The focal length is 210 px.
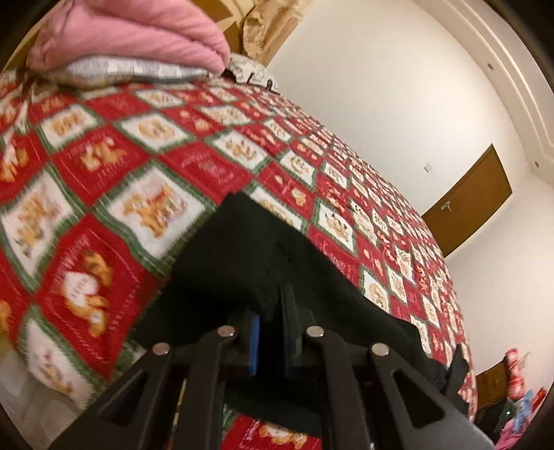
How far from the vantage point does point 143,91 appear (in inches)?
10.66

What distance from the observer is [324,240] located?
0.284 m

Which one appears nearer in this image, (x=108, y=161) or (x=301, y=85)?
(x=108, y=161)

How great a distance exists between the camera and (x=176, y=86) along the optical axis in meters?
0.379

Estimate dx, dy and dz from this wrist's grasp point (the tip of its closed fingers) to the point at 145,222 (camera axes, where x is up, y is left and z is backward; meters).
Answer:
(0.046, 0.104, -0.024)

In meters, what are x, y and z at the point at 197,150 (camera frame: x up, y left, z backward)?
(0.111, 0.095, -0.248)

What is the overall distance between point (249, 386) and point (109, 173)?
215mm

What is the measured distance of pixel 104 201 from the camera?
0.459ft

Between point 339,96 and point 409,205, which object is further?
point 339,96

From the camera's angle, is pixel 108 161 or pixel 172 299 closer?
pixel 172 299

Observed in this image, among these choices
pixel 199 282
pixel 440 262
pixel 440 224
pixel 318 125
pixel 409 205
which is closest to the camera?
pixel 199 282

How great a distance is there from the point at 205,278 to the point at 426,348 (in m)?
0.428

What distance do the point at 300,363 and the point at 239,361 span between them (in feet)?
0.066

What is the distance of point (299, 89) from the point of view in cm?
181.0

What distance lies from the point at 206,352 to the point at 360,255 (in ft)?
1.022

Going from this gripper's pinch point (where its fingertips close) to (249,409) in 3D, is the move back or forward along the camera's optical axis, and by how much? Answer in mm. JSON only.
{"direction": "back", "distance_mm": 26}

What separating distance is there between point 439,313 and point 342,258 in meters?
0.462

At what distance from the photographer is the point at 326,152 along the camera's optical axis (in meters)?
0.696

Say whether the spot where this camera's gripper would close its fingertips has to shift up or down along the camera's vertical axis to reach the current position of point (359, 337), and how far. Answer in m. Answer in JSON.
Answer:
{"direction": "down", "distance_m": 0.053}

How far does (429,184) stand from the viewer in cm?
199.6

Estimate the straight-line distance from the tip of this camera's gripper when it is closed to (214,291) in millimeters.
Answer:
37

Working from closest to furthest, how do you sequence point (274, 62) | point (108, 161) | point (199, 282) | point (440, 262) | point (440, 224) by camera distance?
point (199, 282), point (108, 161), point (440, 262), point (274, 62), point (440, 224)

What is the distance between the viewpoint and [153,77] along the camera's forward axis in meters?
0.302

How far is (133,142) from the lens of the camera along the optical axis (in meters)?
0.190

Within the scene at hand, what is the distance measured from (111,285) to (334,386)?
5.78 inches

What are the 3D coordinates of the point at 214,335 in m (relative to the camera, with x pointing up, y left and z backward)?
(-0.037, 0.021, -0.071)

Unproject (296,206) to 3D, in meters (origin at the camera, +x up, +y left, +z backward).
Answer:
(0.043, -0.036, -0.301)
